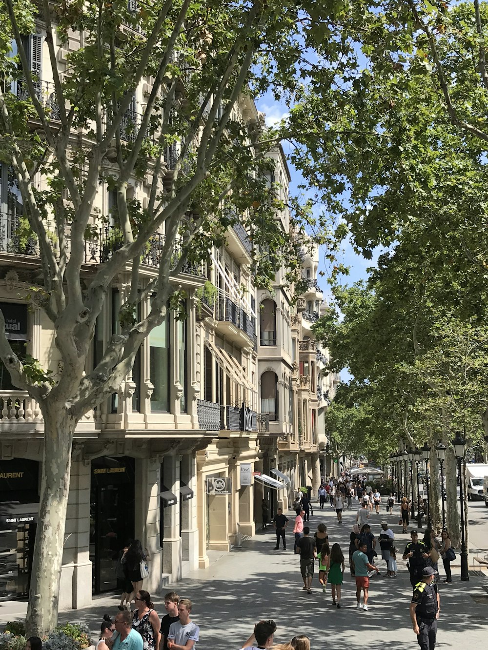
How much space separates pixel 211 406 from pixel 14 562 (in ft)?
27.5

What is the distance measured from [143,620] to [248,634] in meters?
5.75

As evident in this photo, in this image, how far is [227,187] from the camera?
1426 cm

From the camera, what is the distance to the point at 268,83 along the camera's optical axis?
46.2 feet

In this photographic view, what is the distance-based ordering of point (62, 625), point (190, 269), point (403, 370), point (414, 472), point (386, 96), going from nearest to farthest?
point (62, 625) → point (386, 96) → point (190, 269) → point (403, 370) → point (414, 472)

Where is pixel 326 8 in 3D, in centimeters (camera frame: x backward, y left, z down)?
(-995, -112, -428)

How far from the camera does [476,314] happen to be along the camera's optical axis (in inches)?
821

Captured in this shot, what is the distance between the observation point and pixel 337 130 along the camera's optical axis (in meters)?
13.6

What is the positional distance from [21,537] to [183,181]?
9.86 metres

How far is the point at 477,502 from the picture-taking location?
69.2m

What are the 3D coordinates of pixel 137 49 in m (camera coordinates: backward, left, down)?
(-13.66, 1.98, -5.10)

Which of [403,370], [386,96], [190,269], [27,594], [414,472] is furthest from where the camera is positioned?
[414,472]

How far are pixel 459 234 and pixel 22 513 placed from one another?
11912 mm

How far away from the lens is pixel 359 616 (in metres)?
16.6

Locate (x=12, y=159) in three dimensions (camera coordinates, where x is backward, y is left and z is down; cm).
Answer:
(-1152, 362, -259)

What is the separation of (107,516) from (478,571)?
12.1 m

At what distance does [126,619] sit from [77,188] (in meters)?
7.58

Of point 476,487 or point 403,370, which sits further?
point 476,487

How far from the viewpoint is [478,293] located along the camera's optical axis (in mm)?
18672

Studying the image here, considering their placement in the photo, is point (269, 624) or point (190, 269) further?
point (190, 269)

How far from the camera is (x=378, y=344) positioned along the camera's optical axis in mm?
32375

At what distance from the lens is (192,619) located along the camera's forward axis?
1614 cm

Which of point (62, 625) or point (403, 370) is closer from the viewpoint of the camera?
point (62, 625)
